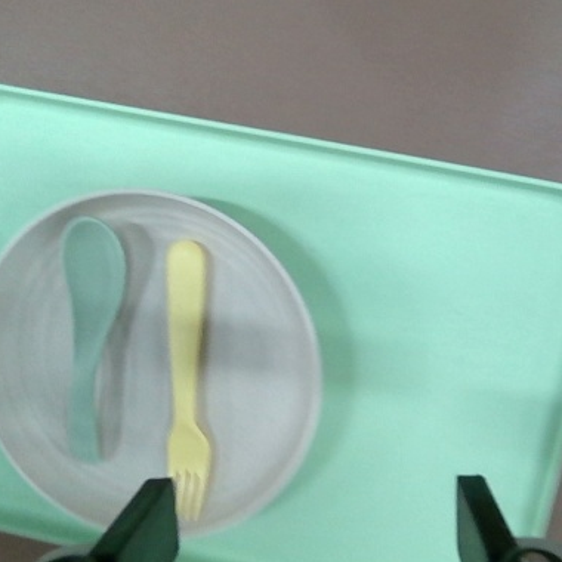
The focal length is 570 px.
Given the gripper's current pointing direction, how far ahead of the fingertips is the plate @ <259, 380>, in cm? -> 16.3 cm
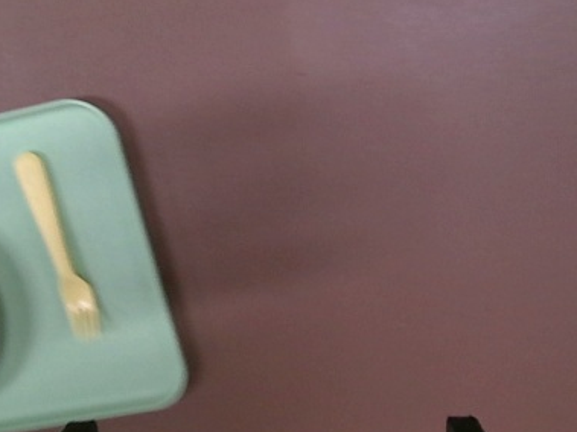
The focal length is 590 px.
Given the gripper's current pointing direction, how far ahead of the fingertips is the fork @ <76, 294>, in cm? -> 32.1 cm
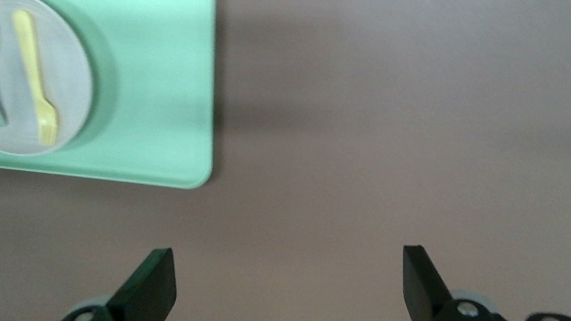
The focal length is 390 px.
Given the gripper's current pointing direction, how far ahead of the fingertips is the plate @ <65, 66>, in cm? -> 30.7 cm
